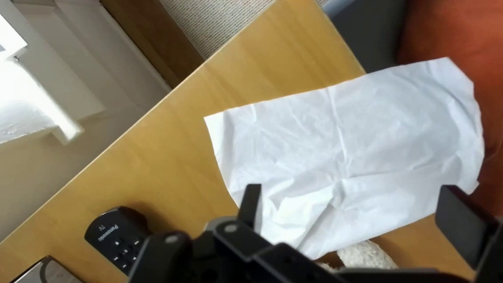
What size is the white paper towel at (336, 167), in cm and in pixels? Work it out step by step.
Physical span: about 20.2 cm
Edges: (230, 194), (482, 130)
Apparent span = sqrt((482 - 230)^2 + (194 - 130)^2) = 260 px
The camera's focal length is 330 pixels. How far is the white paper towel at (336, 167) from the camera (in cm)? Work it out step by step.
Depth = focal length * physical span / apparent span = 330 * 20.2 / 260 = 25.6 cm
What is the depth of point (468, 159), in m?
0.25
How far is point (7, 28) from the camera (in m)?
0.52
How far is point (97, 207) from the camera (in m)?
0.30
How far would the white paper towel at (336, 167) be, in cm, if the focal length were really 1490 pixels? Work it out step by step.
Depth = focal length * physical span / apparent span = 1490 * 20.2 / 260 = 115.8 cm
